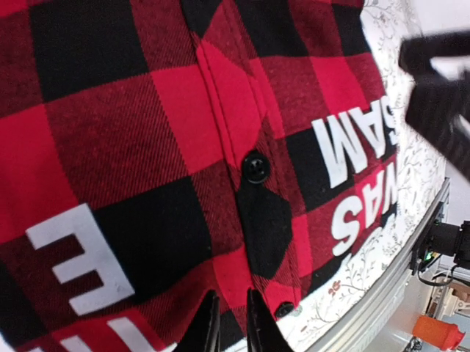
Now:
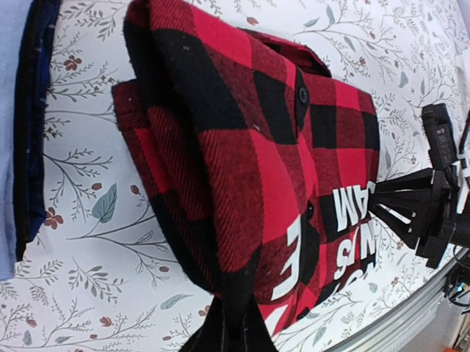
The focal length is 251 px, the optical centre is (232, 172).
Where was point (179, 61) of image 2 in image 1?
moved
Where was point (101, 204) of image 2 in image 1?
out of view
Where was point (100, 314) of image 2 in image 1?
out of view
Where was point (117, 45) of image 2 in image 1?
out of view
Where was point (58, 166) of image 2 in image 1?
out of view
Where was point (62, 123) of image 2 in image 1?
out of view
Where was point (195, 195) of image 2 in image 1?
moved
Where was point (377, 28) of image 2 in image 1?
out of view
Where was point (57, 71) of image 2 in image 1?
out of view
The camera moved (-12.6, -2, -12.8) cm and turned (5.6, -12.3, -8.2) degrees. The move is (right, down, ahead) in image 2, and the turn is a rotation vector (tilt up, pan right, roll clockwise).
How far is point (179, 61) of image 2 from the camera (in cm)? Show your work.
Same point in image 1: it moved, so can't triangulate
Depth by eye ≈ 6.7 cm
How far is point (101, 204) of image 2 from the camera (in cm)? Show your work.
Same point in image 1: out of view, so can't triangulate
Depth by eye ≈ 17.7 cm
